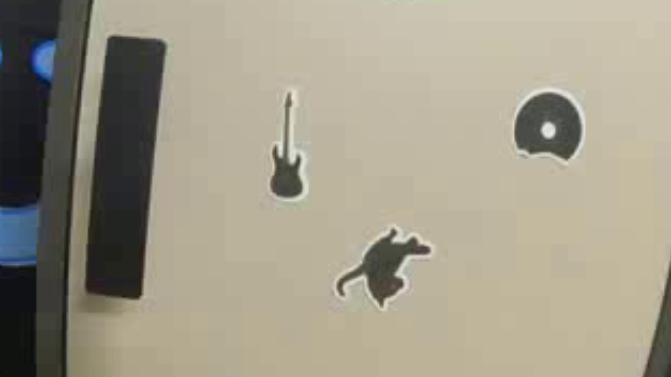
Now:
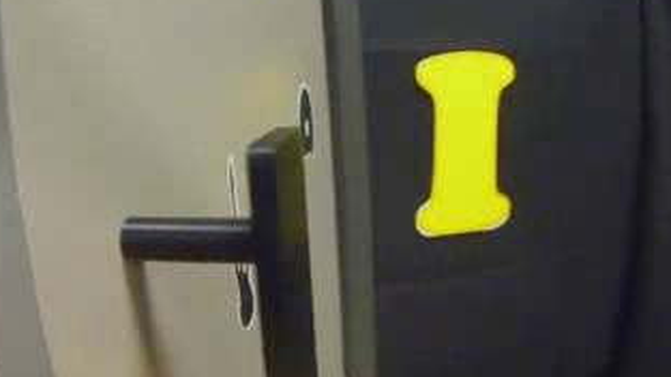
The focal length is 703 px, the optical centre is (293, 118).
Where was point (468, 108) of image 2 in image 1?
hidden
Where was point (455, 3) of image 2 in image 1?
hidden
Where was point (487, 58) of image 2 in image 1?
hidden
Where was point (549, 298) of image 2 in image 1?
out of view
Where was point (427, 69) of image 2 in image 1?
hidden
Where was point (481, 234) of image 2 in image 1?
hidden
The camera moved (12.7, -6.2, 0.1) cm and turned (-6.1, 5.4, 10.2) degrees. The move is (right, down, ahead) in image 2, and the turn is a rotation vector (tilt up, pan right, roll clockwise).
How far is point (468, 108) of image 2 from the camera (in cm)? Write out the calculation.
Same point in image 1: hidden, so can't triangulate
Depth by eye ~ 100.1 cm
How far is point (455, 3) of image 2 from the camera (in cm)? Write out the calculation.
Same point in image 1: hidden, so can't triangulate
Depth by eye ~ 97.7 cm
